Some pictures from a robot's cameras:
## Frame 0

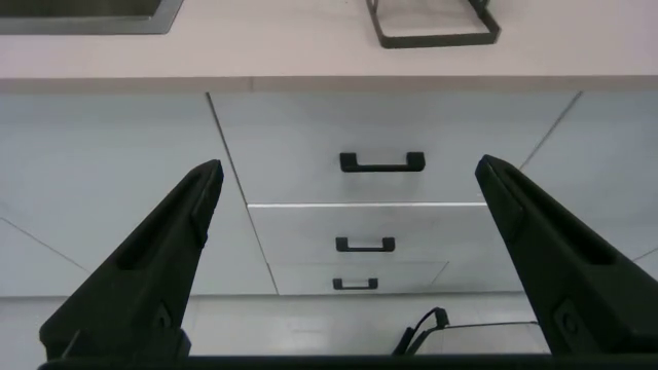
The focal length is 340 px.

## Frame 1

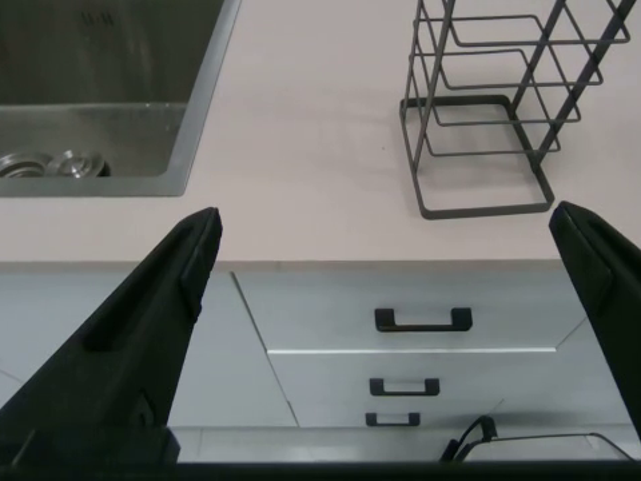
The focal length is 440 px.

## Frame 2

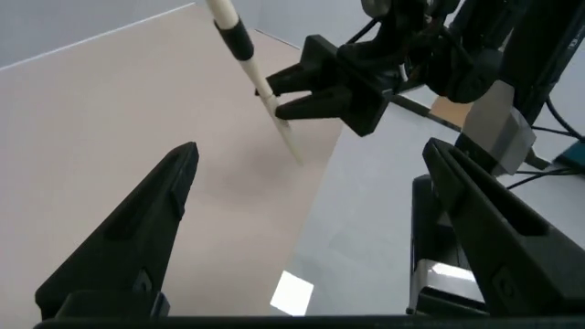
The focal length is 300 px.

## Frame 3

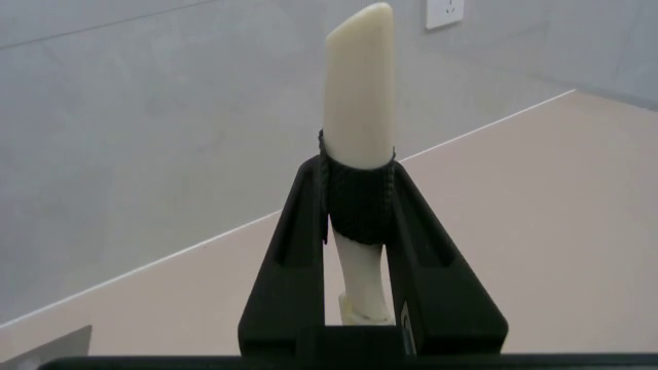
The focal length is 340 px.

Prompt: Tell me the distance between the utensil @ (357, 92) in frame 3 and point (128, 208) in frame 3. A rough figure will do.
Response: ~0.59 meters

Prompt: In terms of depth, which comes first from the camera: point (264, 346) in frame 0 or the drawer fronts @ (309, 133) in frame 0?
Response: the drawer fronts @ (309, 133) in frame 0

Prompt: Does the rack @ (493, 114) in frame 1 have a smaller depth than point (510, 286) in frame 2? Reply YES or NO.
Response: NO

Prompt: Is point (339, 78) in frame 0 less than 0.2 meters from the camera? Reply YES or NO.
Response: NO

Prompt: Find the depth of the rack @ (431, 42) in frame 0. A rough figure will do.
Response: ~0.31 meters

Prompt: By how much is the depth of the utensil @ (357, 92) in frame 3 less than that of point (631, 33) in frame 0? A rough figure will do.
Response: 0.25 meters

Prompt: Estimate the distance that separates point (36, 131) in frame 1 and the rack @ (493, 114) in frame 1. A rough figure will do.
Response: ~0.69 meters

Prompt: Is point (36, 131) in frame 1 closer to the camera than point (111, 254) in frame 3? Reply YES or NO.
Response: NO

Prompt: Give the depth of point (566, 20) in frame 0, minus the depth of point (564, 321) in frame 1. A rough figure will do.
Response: -0.05 meters

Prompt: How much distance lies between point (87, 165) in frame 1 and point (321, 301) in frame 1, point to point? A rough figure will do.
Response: ~0.46 meters

